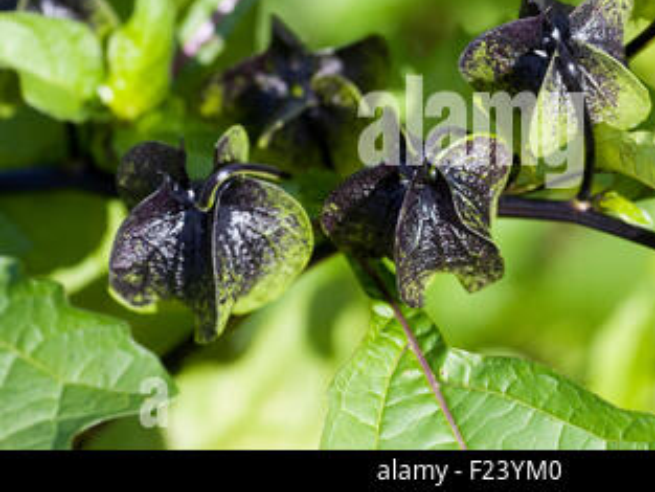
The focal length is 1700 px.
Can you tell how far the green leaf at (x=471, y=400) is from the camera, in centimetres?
26.9 cm
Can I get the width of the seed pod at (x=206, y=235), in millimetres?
30 mm
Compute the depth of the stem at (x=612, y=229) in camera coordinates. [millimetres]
261 mm
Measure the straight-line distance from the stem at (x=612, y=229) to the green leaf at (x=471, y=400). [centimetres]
3.6 cm
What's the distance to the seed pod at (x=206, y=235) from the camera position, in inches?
9.6 in
